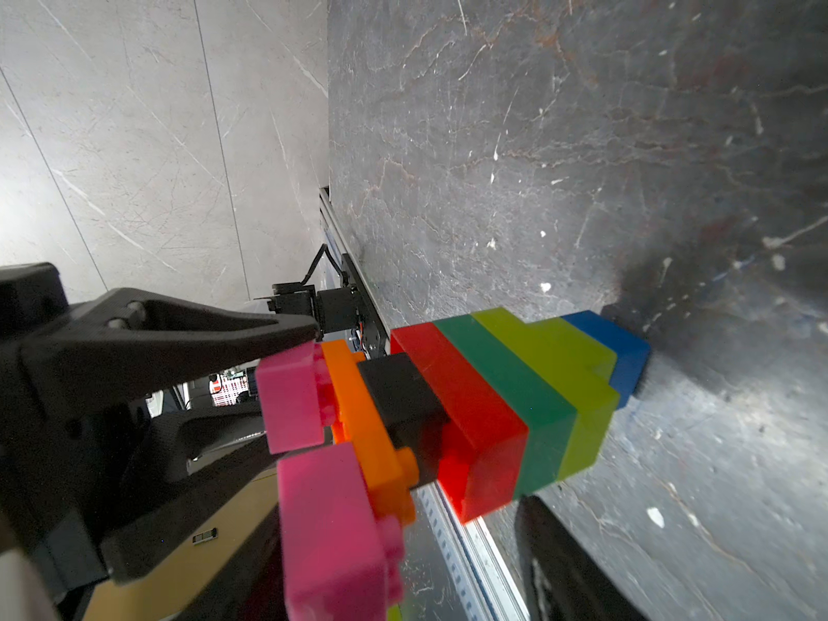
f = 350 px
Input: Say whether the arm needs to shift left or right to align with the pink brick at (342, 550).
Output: left
